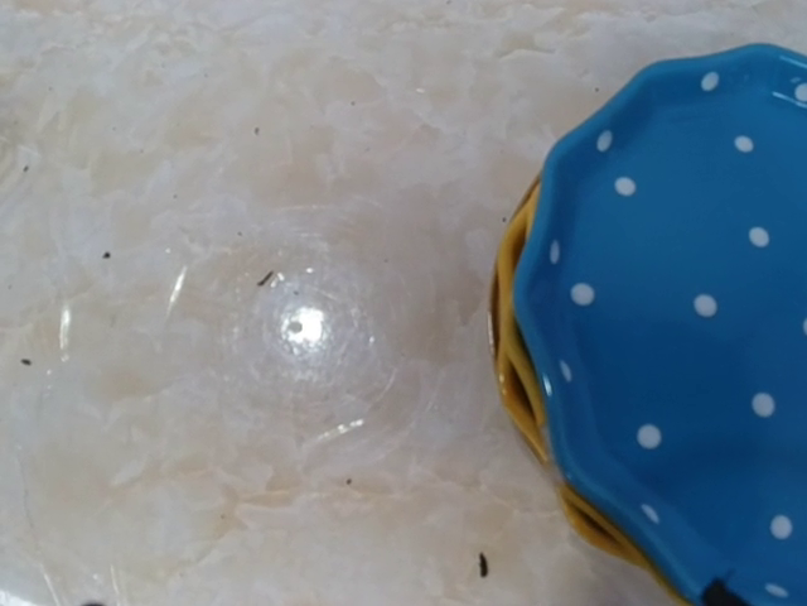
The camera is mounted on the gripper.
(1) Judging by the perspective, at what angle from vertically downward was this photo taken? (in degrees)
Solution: 14
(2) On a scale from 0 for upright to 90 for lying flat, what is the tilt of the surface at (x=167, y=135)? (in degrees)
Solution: 90
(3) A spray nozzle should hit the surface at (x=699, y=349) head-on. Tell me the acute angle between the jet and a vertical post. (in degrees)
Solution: 7
